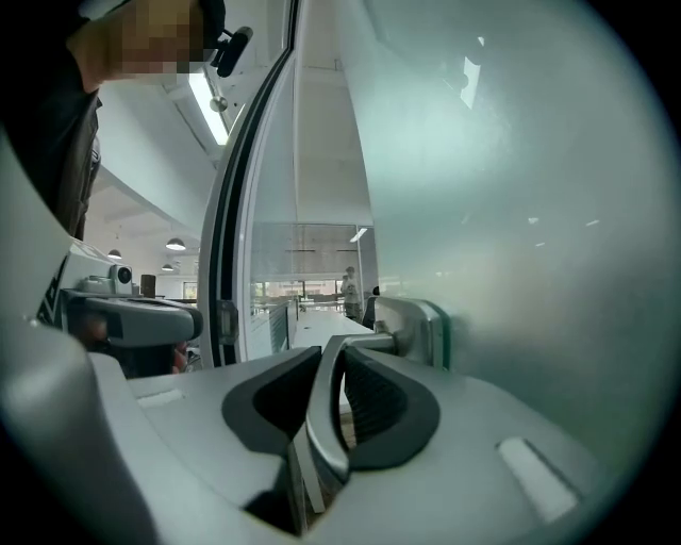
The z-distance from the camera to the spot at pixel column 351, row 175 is 3.41 m.
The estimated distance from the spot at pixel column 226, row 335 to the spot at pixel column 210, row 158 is 3.95 m.
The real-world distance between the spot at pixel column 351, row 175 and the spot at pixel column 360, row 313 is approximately 3.08 m.
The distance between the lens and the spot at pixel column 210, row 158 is 2.32 m.
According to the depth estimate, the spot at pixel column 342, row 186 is 3.36 m from the camera.
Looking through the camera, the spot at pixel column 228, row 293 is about 0.24 m away.
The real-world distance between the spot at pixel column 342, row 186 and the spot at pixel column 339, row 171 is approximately 0.40 m.
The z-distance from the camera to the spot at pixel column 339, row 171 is 3.36 m.
